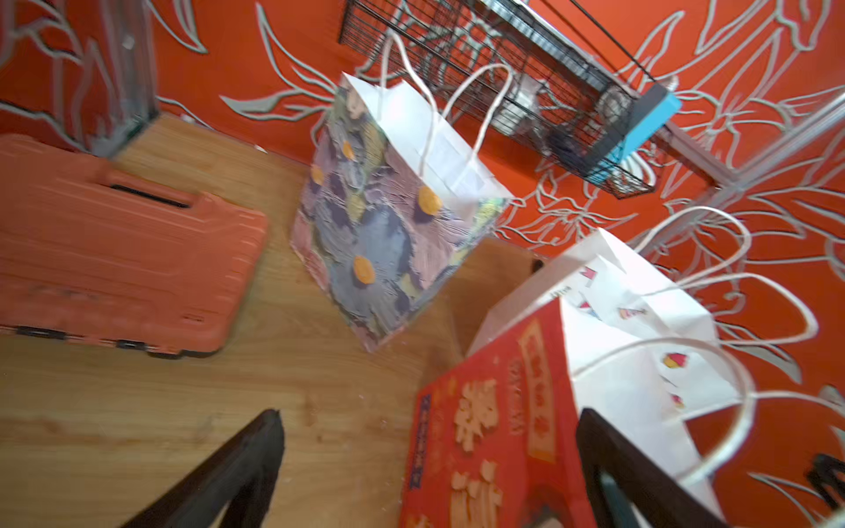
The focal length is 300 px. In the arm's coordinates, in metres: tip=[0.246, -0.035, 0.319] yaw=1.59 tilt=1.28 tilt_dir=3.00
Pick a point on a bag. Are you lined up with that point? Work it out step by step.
Bag: pixel (403, 199)
Where the gripper would land, going straight down: (281, 517)
Offset right in the image ≈ 0.011 m
Offset up in the image ≈ 0.206 m
Image right, in the arm's axes = (cos(yaw), sin(yaw)) = (cos(1.59), sin(1.59)) = (-0.019, 1.000)
Image up, in the arm's axes = (-sin(yaw), cos(yaw)) = (-1.000, -0.019)
Move = offset right * image right + offset up * image up = 0.011 * (-0.019, 1.000) + 0.206 * (-1.000, -0.019) = (-0.206, 0.007) m
New position = tip + move = (0.246, -0.035) + (-0.206, 0.007) = (0.040, -0.028) m
Length of the move = sqrt((-0.206)^2 + 0.007^2) = 0.206 m
Lined up (within 0.02 m)? 0.206 >= 0.02, so no
